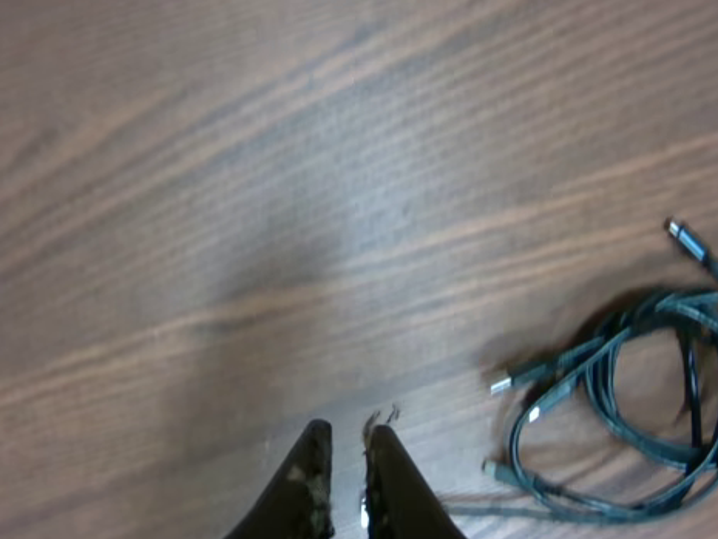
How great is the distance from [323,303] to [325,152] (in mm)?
84

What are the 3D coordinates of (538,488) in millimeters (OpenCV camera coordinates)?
(105, 128, 293)

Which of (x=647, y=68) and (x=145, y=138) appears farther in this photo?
(x=647, y=68)

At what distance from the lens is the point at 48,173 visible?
268mm

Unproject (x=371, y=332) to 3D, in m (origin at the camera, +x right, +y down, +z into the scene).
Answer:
(0.007, 0.036, 0.286)

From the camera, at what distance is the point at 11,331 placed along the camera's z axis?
0.270 metres

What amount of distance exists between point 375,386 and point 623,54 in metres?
0.240

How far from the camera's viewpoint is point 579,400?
0.980ft

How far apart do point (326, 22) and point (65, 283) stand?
7.95 inches

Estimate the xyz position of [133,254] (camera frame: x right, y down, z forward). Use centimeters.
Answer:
(-12.3, -0.8, 27.3)

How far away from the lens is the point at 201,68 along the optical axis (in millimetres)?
271

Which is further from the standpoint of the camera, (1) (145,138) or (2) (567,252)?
(2) (567,252)

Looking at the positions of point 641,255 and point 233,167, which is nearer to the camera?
point 233,167

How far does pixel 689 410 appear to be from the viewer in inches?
12.00

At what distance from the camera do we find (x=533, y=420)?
29.7cm

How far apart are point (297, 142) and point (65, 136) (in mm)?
124

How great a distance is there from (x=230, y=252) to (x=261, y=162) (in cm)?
5.2

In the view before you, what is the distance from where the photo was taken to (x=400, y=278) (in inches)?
11.26

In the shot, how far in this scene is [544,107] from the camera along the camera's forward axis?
11.33 inches

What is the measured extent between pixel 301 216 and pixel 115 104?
0.384 ft

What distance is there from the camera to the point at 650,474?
30.5cm
